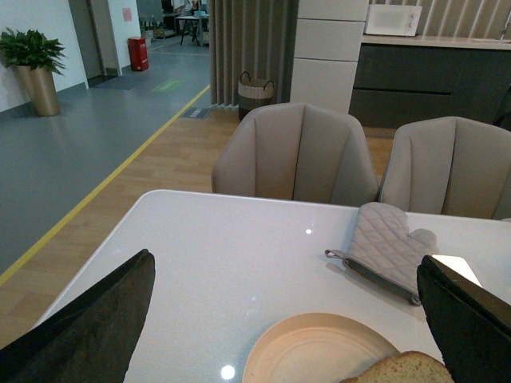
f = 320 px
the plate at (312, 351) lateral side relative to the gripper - Right
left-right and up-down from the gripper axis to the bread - Right: 176 millimetres and down: 304 millimetres
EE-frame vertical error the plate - Down: 347 millimetres
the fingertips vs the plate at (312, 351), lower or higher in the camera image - Higher
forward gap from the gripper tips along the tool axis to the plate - 202 millimetres
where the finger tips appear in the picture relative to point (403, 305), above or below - Above
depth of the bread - 383 millimetres
